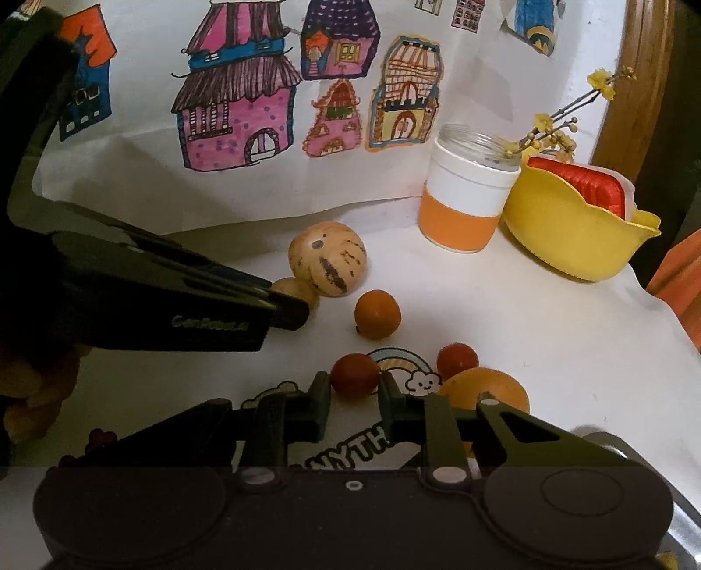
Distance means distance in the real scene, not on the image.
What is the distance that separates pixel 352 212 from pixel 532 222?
17.7 cm

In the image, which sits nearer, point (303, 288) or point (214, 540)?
point (214, 540)

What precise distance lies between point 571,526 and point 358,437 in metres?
0.125

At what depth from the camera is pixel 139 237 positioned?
0.139 metres

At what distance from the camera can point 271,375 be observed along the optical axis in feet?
0.561

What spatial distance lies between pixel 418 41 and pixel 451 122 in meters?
0.092

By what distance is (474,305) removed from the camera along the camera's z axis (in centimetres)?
24.2

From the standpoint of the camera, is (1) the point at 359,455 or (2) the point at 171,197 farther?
(2) the point at 171,197

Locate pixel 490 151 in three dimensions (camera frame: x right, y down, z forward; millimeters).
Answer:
(118, -129, 244)

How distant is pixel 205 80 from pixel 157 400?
17.9 centimetres

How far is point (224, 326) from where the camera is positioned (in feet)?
0.327

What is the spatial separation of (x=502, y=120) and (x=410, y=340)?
28.2cm

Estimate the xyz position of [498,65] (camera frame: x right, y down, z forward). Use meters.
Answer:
(0.148, -0.242, 0.246)

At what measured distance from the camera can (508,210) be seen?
0.311 m

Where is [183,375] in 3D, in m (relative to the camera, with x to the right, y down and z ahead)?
(-0.093, 0.040, 0.160)

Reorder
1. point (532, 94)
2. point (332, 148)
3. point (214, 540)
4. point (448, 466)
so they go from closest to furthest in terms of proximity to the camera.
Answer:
1. point (214, 540)
2. point (448, 466)
3. point (332, 148)
4. point (532, 94)

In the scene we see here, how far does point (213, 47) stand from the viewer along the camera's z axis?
0.422 feet

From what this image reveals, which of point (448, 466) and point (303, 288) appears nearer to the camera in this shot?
point (448, 466)

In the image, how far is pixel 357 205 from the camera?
0.278 metres

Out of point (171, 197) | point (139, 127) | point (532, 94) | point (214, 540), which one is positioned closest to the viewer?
point (214, 540)

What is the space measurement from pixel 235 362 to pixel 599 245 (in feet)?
1.029

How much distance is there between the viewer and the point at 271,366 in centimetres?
17.5

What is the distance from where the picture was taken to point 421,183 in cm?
30.3
